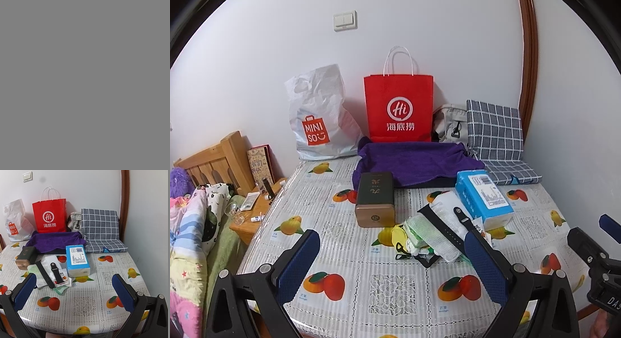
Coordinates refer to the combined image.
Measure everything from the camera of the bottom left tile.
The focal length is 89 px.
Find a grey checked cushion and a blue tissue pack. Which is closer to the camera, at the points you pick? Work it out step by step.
Grey checked cushion: at (101, 230), depth ≈ 57.7 cm
Blue tissue pack: at (77, 260), depth ≈ 36.5 cm
Comparison: 36.5 < 57.7
Answer: blue tissue pack
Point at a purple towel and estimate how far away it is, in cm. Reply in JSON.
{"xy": [56, 240], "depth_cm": 61.4}
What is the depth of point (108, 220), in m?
0.569
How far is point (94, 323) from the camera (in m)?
0.202
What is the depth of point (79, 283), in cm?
33.7
